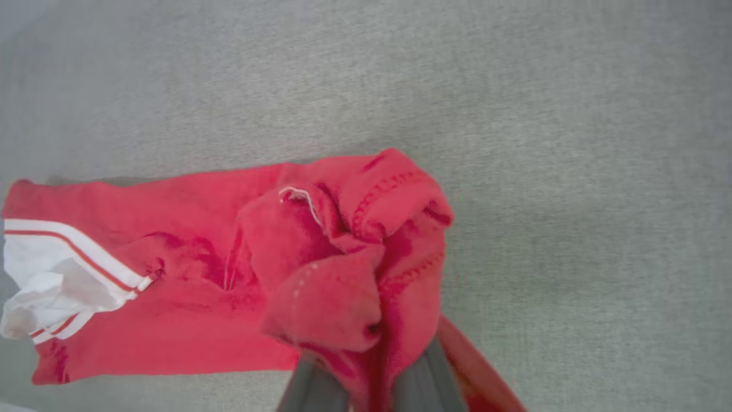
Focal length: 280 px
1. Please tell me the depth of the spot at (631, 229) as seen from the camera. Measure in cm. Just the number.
13.5
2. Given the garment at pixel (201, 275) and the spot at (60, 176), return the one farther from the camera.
spot at (60, 176)
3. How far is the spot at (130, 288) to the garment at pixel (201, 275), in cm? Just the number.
6.2
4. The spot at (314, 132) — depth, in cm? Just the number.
18.2
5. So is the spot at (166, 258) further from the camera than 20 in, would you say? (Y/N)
N
